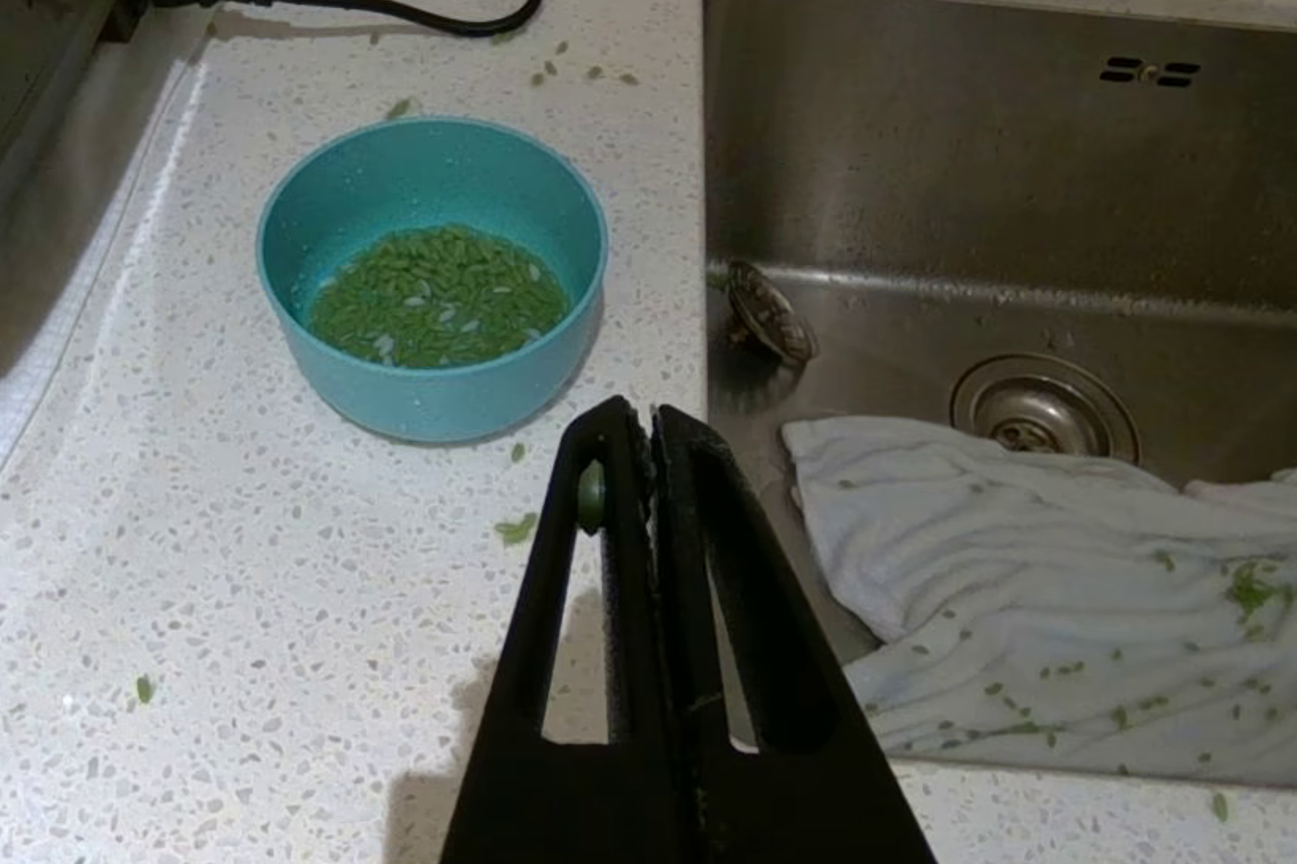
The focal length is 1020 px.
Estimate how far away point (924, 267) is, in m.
0.597
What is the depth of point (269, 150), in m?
0.387
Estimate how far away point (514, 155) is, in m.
0.334
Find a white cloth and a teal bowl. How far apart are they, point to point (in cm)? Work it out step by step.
White cloth: pixel (1136, 627), depth ≈ 49.2 cm
Teal bowl: pixel (435, 169), depth ≈ 34.2 cm
Gap in the image plane ≈ 37.1 cm
Depth gap = 49.2 − 34.2 = 15.0 cm
Straight-line distance = √(gap in the image plane² + depth gap²) = √(37.1² + 15.0²) = 40.0 cm
